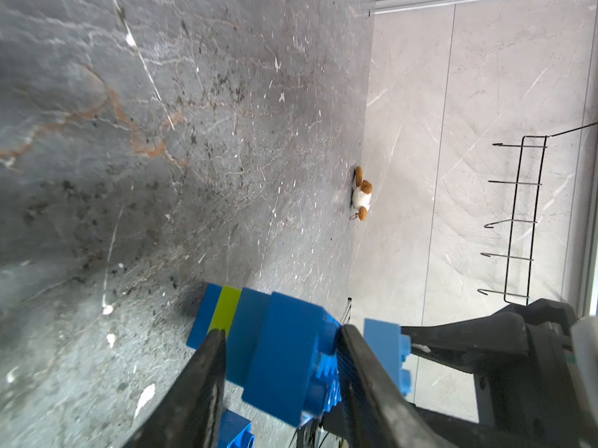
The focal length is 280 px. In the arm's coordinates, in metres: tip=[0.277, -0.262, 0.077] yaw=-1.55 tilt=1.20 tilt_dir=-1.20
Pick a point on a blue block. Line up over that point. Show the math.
Blue block: pixel (204, 318)
Where the gripper would land: (145, 306)
Error right in the image ≈ 0.032 m
Error up in the image ≈ -0.022 m
Image right, in the arm's axes = (cos(yaw), sin(yaw)) = (cos(-1.55), sin(-1.55)) = (0.021, -1.000)
Image up, in the arm's axes = (-sin(yaw), cos(yaw)) = (1.000, 0.021)
Move = error right · image right + error up · image up = 0.032 · (0.021, -1.000) + (-0.022) · (1.000, 0.021) = (-0.021, -0.032) m
Goal = tip + move = (0.277, -0.262) + (-0.021, -0.032) = (0.256, -0.294) m
Distance to move = √((-0.021)² + (-0.032)²) = 0.038 m
Lined up before the move (within 0.02 m)? 0.038 ≥ 0.02, so no
